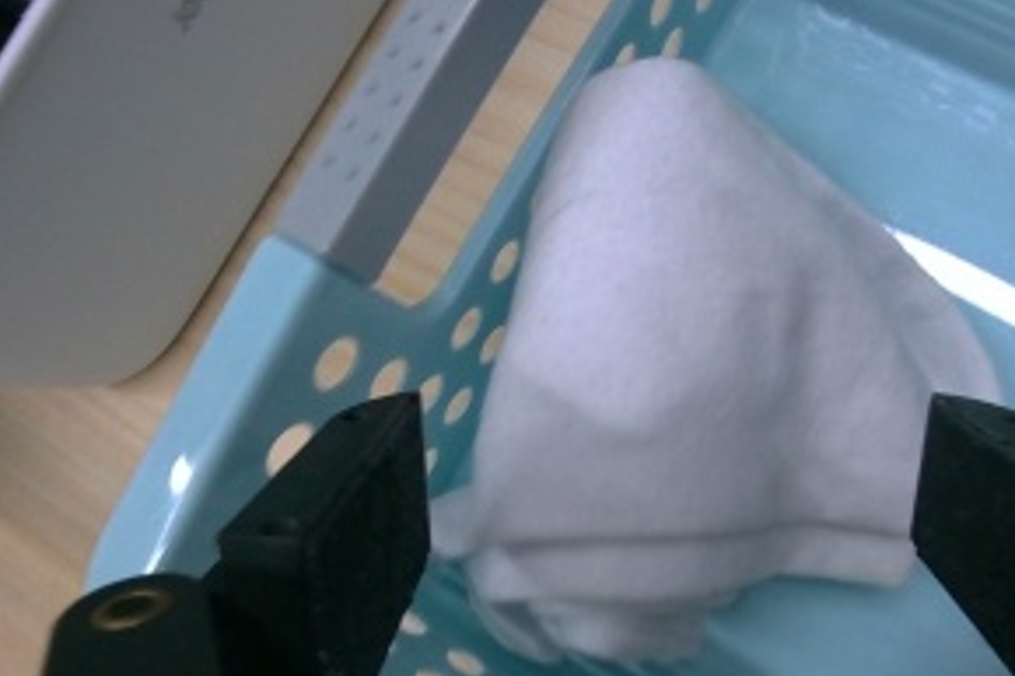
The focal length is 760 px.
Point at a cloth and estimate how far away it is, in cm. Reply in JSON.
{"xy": [740, 338], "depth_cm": 12.2}
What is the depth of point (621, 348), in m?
0.116
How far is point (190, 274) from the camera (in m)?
0.187
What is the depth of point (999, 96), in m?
0.173
